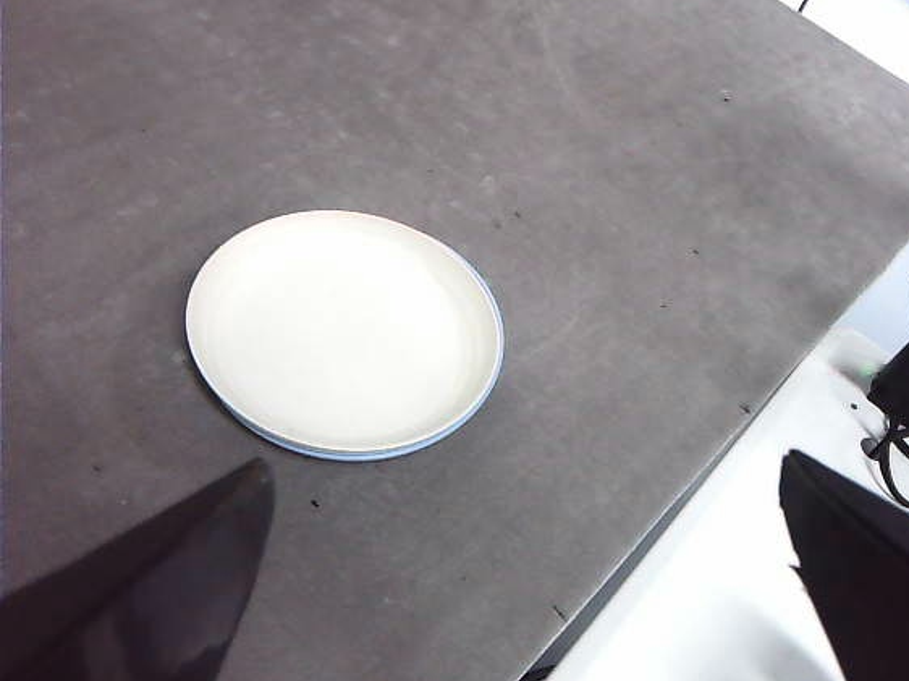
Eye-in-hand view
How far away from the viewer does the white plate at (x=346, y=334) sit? About 51 cm.
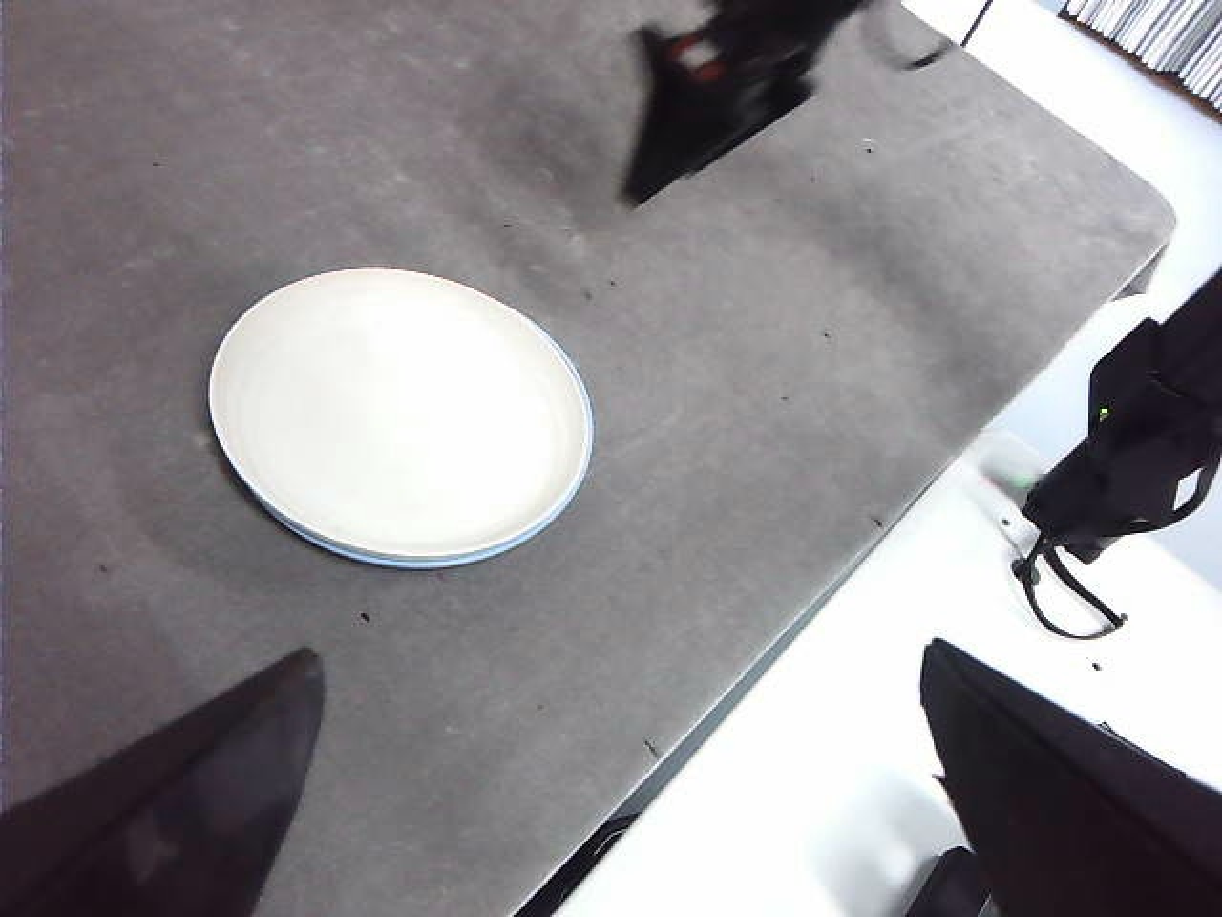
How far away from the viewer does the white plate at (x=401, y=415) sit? About 50 cm.
